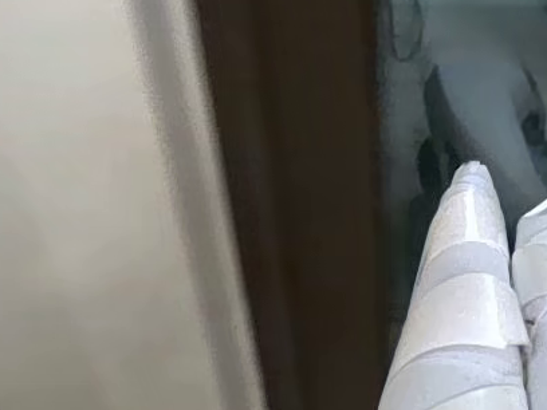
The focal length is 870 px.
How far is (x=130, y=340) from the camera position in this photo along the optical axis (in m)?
0.589

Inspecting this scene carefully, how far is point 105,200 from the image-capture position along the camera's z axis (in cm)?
52.3

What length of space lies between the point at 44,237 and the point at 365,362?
0.256m

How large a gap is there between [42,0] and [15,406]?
0.308m

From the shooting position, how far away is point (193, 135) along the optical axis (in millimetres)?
507

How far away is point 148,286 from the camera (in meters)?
0.562

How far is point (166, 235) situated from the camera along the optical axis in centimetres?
53.9

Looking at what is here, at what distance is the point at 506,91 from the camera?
0.561m

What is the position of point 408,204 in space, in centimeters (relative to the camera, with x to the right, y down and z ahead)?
(9.6, 0.1, 61.4)

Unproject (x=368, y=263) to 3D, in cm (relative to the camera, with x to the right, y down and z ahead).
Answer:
(6.7, 4.2, 60.9)

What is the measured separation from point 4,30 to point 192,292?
0.192 meters

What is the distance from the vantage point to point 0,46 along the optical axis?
468mm

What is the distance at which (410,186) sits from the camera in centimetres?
60.7

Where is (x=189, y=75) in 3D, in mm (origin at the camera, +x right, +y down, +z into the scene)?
(-42, -66, 485)

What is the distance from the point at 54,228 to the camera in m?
0.536
